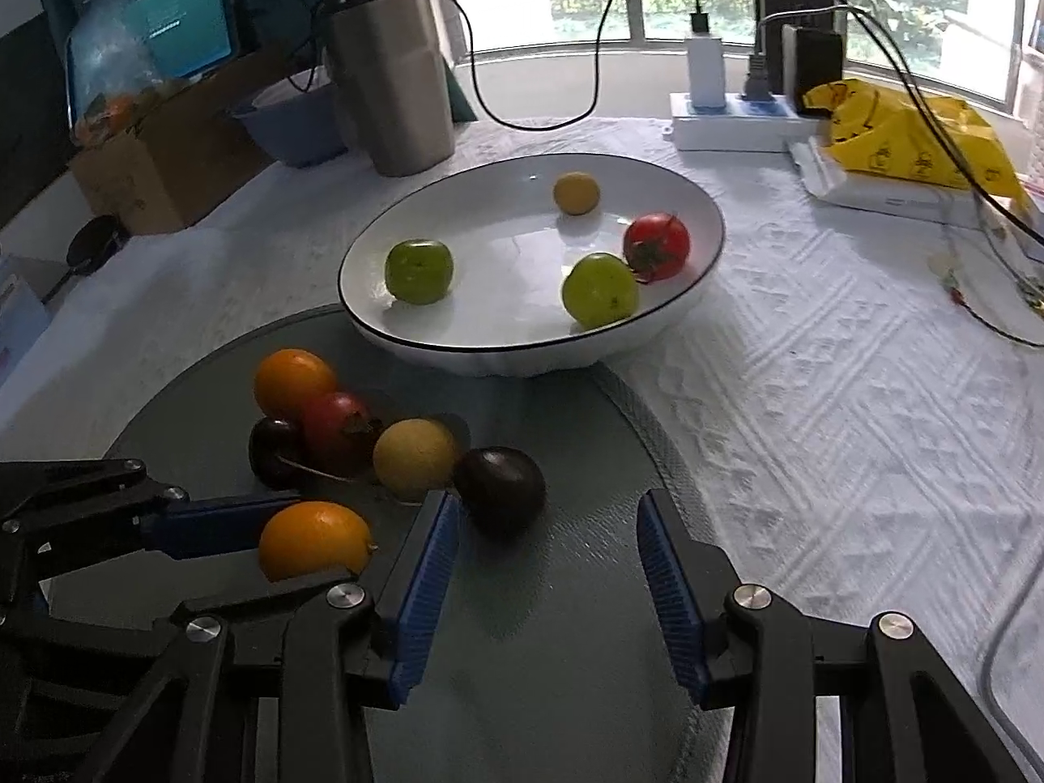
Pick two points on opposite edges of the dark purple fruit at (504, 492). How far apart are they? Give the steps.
Actual size ≈ 2.7 cm
Edge pixels: (481, 448), (524, 530)
Apparent size = √((524 − 481)² + (530 − 448)²) = 93 px
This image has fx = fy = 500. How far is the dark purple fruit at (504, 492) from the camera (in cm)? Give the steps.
Depth = focal length × actual size / apparent size = 500 × 2.7 / 93 = 14.5 cm
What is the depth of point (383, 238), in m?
0.248
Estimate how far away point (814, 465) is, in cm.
14.7
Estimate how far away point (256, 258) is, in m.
0.318
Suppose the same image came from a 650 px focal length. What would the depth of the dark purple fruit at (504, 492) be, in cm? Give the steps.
Depth = focal length × actual size / apparent size = 650 × 2.7 / 93 = 18.9 cm
